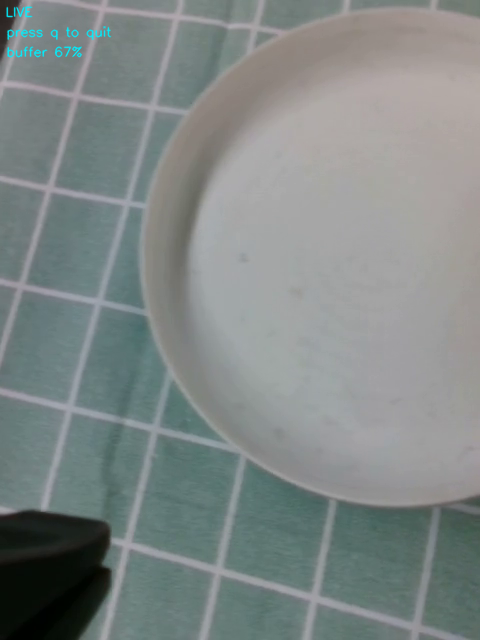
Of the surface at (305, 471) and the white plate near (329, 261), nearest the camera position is the surface at (305, 471).
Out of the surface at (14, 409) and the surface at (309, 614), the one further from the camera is the surface at (14, 409).
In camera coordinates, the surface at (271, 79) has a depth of 303 millimeters.
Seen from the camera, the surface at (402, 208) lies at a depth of 297 millimeters.
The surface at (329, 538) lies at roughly 274 millimeters from the camera.
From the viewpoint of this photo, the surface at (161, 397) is 304 millimeters away.
